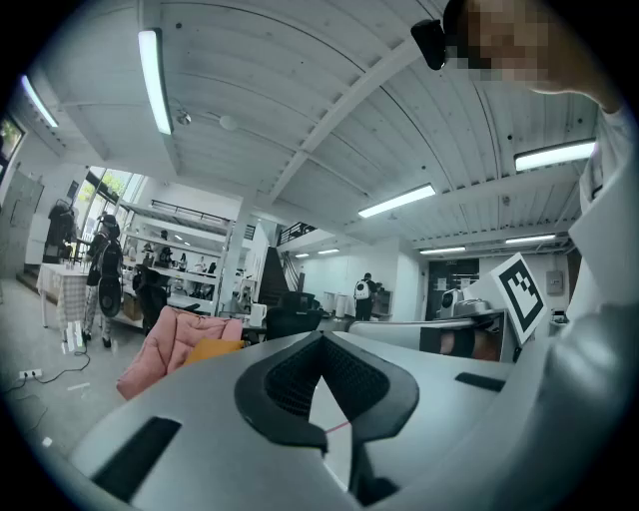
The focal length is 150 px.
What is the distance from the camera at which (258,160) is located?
6.553 feet

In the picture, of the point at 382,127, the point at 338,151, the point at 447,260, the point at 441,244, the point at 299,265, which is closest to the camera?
the point at 382,127

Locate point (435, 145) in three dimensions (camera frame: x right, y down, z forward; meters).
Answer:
(1.341, -1.293, 1.252)

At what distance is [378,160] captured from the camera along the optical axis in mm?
1711

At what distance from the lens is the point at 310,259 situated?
6691mm

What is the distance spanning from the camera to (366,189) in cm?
234.9

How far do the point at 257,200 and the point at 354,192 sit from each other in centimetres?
195.0

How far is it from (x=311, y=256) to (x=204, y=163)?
5228 millimetres

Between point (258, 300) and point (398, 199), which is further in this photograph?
point (258, 300)

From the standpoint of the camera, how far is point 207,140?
153.0cm

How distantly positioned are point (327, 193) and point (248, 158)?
1494mm

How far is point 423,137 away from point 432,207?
1.595m

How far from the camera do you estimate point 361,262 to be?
4659 millimetres

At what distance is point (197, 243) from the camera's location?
6153 millimetres

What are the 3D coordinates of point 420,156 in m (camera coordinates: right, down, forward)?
(1.254, -1.252, 1.467)

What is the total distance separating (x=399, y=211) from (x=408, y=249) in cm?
183.7

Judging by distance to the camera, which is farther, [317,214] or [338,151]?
[317,214]

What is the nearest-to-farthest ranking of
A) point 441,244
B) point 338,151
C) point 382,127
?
point 382,127 → point 338,151 → point 441,244

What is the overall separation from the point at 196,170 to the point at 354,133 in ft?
9.358

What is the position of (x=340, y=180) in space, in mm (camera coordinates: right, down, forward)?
(340, -1245, 2288)

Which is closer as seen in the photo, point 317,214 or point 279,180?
point 279,180

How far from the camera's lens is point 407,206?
257.7cm

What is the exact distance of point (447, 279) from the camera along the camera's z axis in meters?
4.415
